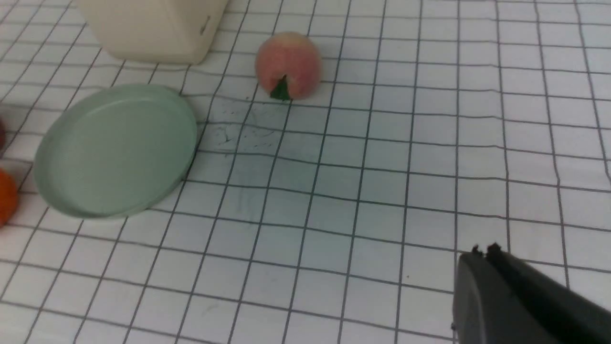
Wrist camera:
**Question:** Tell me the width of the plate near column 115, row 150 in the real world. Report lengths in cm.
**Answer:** 19.0 centimetres, roughly.

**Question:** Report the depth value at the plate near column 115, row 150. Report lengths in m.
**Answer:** It's about 0.514 metres away.

